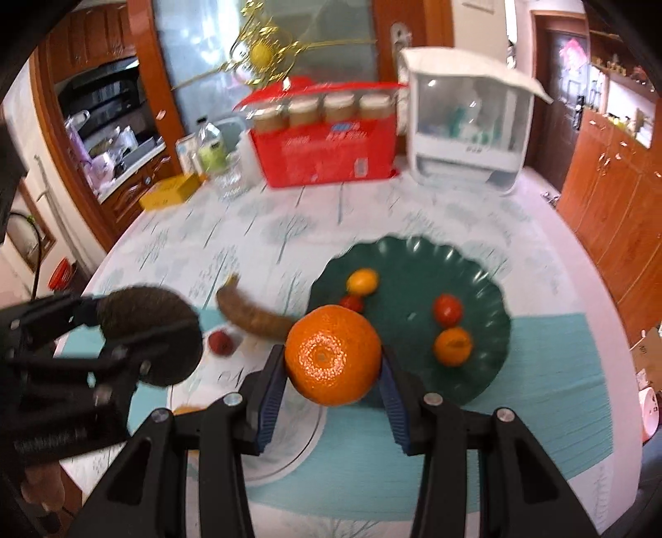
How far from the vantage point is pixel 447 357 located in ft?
0.737

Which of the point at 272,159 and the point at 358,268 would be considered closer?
the point at 358,268

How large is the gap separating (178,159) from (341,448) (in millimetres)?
849

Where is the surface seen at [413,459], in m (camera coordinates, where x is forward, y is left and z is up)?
(0.189, -0.077, -0.166)

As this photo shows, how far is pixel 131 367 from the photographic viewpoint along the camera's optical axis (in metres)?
0.073

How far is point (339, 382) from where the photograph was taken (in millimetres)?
96

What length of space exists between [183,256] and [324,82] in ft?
1.784

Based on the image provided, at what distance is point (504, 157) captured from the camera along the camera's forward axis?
365 mm

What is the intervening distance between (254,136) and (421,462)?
1.868 ft

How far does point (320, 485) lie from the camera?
183 millimetres

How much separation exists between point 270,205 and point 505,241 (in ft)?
1.477

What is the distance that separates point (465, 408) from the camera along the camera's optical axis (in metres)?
0.211

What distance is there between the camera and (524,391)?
0.206m

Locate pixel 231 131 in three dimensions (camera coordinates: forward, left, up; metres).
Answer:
(0.537, 0.263, 0.400)

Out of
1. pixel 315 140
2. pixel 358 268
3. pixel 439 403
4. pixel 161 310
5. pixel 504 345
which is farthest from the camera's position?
pixel 315 140

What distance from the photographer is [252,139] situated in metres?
0.434

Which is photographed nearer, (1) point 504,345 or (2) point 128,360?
(2) point 128,360
